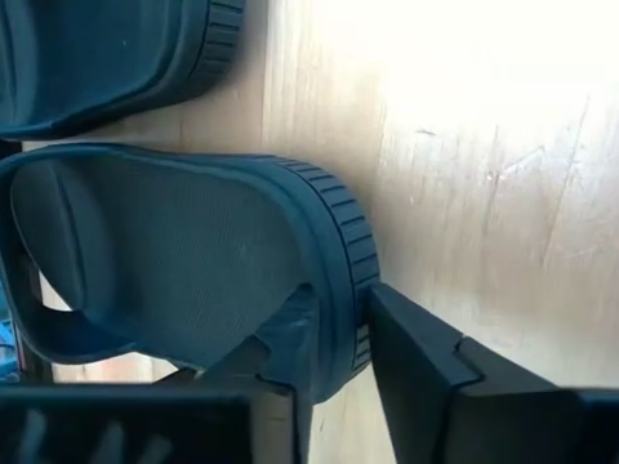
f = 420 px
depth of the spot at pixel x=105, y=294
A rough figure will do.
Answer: 0.21 meters
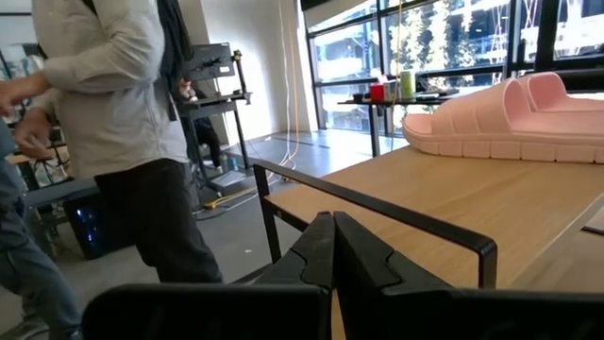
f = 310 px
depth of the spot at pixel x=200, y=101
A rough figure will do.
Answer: 2.77 meters
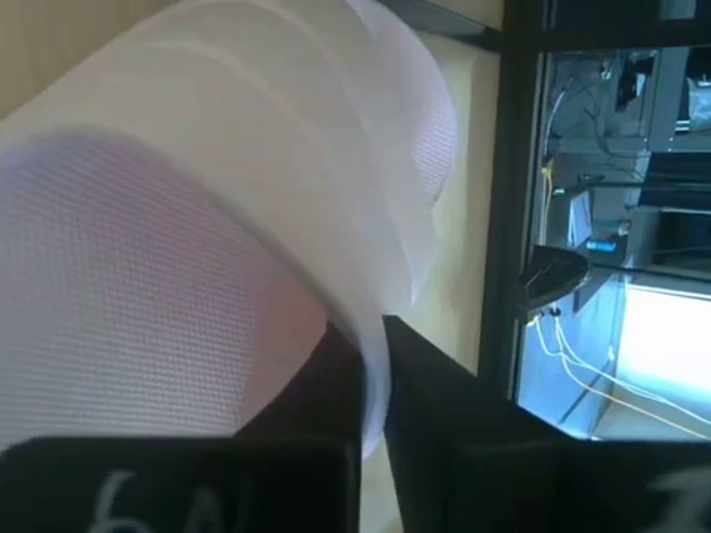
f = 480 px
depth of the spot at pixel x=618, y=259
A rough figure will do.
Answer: 2.92 meters
